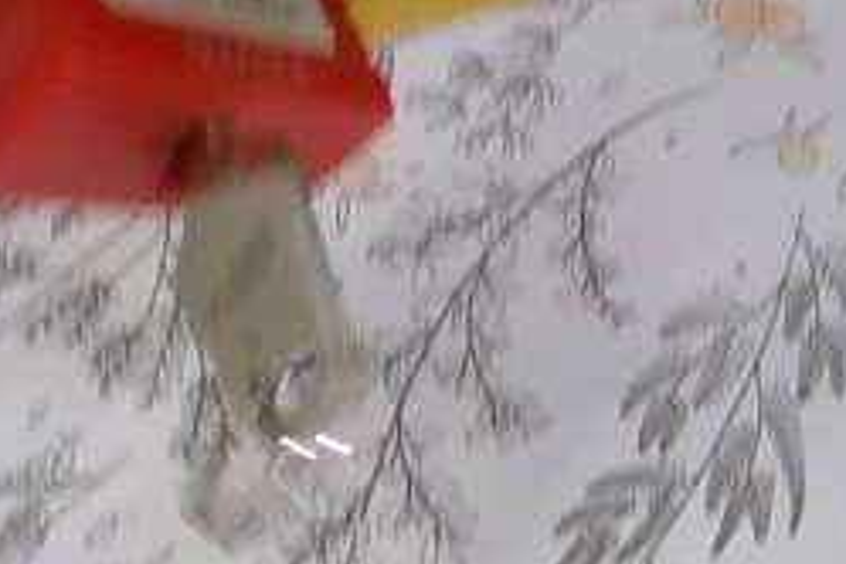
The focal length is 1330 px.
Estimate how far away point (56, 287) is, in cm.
25.6
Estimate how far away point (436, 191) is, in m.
0.266
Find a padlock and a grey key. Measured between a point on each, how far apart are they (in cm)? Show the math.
Padlock: pixel (130, 56), depth ~ 10.0 cm
Grey key: pixel (256, 317), depth ~ 10.6 cm
Difference in the image plane ~ 2.2 cm
Depth difference = 10.6 - 10.0 = 0.6 cm
Distance = sqrt(difference in the image plane**2 + depth difference**2) = sqrt(2.2**2 + 0.6**2) = 2.3 cm
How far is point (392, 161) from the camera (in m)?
0.272
